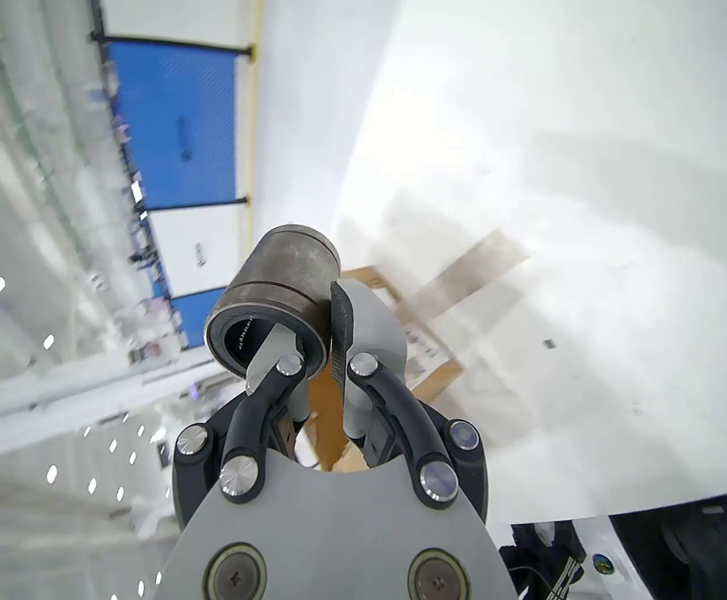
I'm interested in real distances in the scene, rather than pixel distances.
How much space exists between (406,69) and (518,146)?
0.633 ft

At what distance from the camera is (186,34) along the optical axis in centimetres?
188.8

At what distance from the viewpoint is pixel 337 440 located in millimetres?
550

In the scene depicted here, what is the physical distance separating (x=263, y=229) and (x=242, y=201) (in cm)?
41.7

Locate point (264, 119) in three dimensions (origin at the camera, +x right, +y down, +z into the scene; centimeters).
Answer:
(-67.2, -155.7, 236.3)

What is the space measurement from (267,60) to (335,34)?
99.2 cm

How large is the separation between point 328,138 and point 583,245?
1688 millimetres

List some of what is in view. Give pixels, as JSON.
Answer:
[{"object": "metal sleeve", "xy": [277, 274]}]

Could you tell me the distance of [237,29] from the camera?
2.002 metres

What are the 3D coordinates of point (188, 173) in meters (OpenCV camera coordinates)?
(-1.510, -1.220, 2.694)

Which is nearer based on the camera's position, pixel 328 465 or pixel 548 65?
pixel 548 65

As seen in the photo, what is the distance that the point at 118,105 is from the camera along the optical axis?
2046 millimetres

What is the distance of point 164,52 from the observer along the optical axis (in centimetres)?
191.7

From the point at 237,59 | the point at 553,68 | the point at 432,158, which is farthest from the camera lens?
the point at 237,59

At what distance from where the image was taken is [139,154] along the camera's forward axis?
2.378 meters

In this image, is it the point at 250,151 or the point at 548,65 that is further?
the point at 250,151

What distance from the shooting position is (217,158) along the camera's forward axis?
270.8 cm

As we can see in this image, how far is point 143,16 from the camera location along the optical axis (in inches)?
67.14
